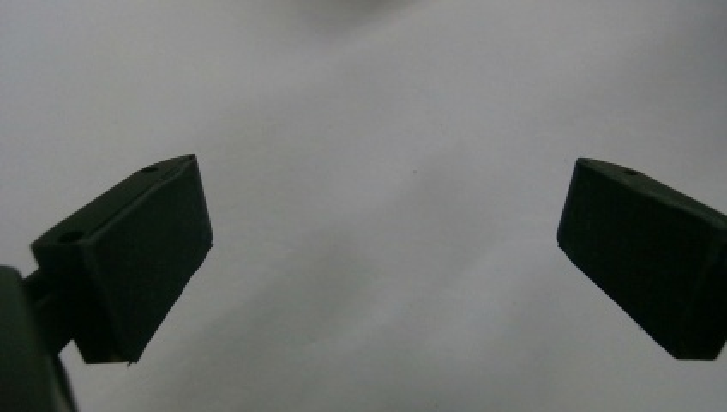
nearer to lens (the spot at pixel column 600, row 124 / the spot at pixel column 511, row 333) = The spot at pixel column 511, row 333
camera-to-spot at pixel column 244, row 316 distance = 13.8 centimetres
closer one (the spot at pixel column 417, row 313, the spot at pixel column 129, row 138) = The spot at pixel column 417, row 313
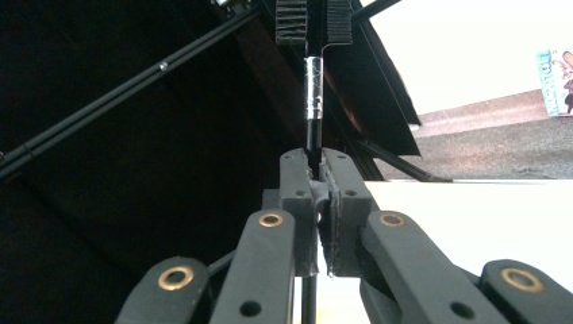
nearer to lens (the spot at pixel column 57, row 155 / the spot at pixel column 196, row 178) = The spot at pixel column 57, row 155
camera-to-spot at pixel column 530, row 58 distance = 125.6 centimetres
closer one (the spot at pixel column 430, row 27, the spot at pixel column 150, row 145) = The spot at pixel column 150, row 145
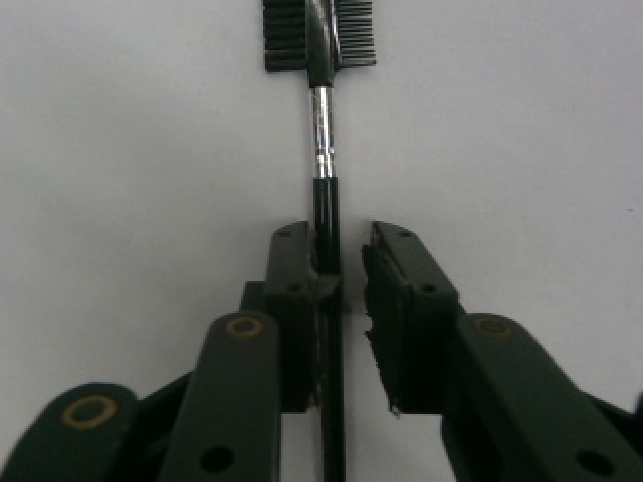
camera-to-spot at pixel column 153, row 276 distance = 11.0 centimetres
